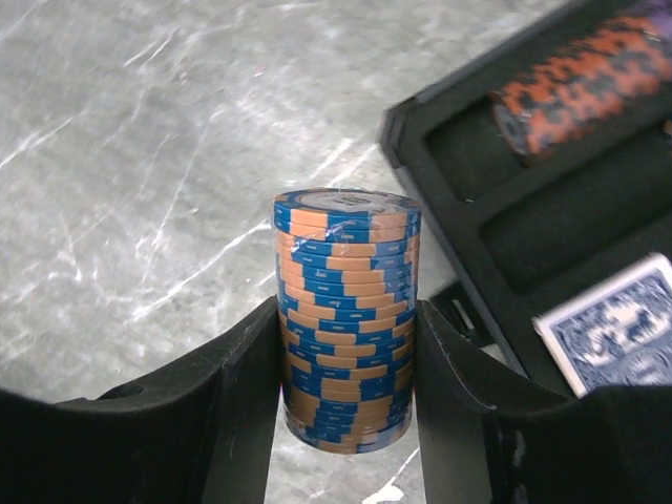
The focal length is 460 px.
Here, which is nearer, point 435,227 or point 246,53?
point 435,227

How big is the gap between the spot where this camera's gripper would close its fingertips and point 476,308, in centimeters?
9.3

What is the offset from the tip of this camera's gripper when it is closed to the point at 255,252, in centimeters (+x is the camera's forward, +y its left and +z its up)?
(14.0, 5.4, 1.8)

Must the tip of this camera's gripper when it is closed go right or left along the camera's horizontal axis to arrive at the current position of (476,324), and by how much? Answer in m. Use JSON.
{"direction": "right", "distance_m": 0.065}

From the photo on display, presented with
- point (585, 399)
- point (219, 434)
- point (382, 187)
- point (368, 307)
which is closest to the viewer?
point (585, 399)

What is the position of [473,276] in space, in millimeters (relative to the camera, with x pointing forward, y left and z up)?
(216, -66, -12)

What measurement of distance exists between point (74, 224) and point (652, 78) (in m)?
0.34

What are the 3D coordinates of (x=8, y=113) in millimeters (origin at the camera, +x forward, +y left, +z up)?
(309, 213, 90)

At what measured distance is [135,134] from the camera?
0.970 feet

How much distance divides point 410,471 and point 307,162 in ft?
0.67

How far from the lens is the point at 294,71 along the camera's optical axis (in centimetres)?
27.5

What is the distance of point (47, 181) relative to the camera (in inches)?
12.17

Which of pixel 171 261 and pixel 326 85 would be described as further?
pixel 171 261

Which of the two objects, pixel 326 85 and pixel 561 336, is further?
pixel 326 85

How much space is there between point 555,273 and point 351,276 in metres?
0.15

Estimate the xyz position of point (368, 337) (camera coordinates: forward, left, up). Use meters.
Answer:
(0.114, -0.008, -0.021)

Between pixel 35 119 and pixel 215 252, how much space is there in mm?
148

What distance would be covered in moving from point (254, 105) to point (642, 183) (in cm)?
21.9

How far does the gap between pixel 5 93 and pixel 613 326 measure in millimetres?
384

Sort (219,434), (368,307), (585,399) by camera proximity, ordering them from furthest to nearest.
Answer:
(368,307)
(219,434)
(585,399)

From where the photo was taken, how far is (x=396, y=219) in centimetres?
10.9

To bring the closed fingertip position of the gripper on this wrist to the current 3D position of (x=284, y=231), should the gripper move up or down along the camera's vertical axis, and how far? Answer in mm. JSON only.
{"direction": "up", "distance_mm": 23}

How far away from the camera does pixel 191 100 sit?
0.29 m

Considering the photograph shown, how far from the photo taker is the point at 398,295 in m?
0.12

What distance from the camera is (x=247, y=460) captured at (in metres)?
0.10

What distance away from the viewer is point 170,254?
0.982 feet

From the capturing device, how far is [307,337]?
0.384ft
